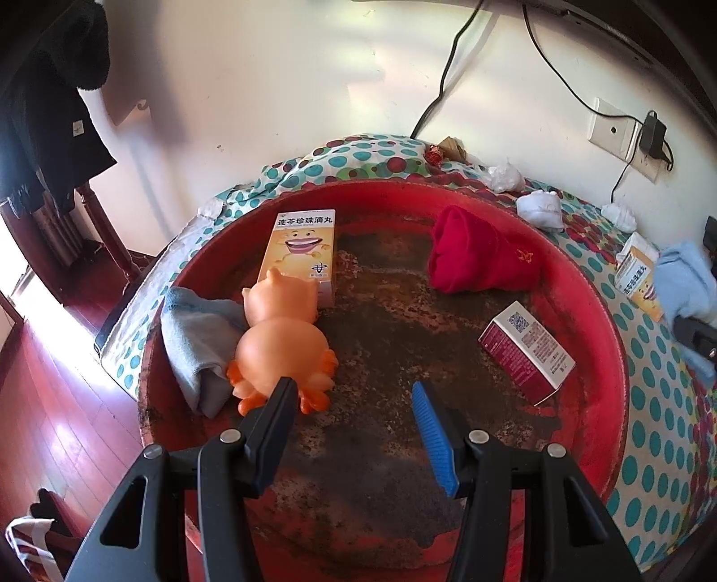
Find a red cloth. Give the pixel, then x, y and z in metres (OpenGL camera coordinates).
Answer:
(480, 255), at (0.086, 0.037, -0.172)

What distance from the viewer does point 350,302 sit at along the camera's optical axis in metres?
0.201

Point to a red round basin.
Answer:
(596, 314)

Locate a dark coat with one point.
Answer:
(49, 103)

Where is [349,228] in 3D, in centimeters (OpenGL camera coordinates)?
(-0.5, 7.9, -25.8)

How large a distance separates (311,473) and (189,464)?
82mm

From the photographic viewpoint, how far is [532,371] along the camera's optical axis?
13.7 centimetres

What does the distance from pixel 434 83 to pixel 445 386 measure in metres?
0.430

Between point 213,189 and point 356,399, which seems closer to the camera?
point 356,399

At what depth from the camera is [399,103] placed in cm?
35.3

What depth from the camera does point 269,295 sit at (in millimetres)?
148

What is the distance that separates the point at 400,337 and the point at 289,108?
48.6 cm

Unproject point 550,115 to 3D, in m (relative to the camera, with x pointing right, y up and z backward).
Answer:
(0.306, 0.302, -0.263)

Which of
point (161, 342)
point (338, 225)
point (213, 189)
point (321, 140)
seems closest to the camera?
point (161, 342)

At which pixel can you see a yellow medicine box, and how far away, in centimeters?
(303, 251), 19.2 centimeters

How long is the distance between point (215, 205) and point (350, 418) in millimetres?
597

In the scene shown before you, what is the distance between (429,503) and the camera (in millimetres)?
115

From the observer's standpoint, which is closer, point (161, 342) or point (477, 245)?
point (161, 342)

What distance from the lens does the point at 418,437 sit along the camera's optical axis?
5.51 inches

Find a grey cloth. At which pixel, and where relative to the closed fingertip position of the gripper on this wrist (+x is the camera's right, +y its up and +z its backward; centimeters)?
[197,340], offset (-8.2, 1.8, 0.4)

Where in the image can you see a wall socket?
[616, 132]

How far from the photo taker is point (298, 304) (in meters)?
0.151

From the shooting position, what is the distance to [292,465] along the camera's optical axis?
130 mm
